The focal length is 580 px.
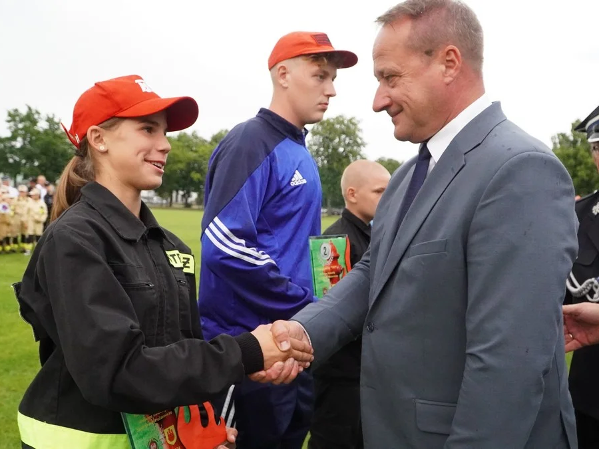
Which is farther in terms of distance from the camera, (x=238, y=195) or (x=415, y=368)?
(x=238, y=195)

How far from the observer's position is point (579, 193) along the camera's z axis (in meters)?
53.5

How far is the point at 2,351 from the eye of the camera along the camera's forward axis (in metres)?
7.83

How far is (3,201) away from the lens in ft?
66.5

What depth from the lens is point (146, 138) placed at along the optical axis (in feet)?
8.46

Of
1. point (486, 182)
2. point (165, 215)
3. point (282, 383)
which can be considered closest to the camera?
point (486, 182)

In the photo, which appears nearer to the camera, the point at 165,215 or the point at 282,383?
the point at 282,383

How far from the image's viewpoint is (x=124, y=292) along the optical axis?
2137 millimetres

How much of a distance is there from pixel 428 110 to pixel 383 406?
1.18 m

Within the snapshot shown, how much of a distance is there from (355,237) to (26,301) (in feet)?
10.2

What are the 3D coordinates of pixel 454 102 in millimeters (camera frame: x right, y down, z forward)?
(617, -484, 2334)

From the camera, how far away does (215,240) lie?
10.4 feet

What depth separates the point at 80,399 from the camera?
7.33 feet

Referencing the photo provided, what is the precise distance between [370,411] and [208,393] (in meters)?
0.65

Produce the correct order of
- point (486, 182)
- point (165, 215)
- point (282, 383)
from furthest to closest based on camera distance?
point (165, 215) > point (282, 383) > point (486, 182)

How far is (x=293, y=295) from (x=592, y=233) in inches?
90.9

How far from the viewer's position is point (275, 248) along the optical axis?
11.1 ft

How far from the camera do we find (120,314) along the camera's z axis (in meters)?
2.08

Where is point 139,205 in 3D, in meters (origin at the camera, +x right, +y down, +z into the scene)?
(-0.73, -0.09, 2.66)

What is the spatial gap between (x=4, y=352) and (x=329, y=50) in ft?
21.5

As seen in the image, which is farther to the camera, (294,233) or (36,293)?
(294,233)

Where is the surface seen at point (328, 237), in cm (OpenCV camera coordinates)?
(18, 8, 368)

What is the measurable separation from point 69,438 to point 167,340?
0.51 m
